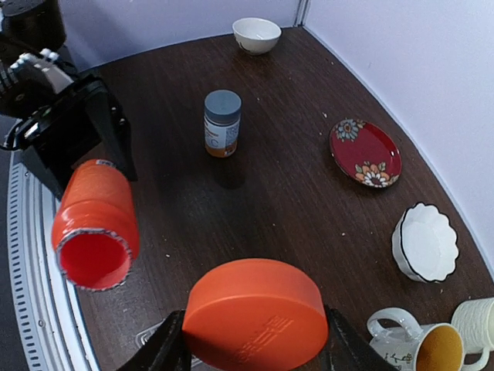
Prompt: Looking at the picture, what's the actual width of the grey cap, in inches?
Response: 2.0

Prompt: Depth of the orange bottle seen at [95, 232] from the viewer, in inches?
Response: 4.2

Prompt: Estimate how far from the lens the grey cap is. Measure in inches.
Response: 13.8

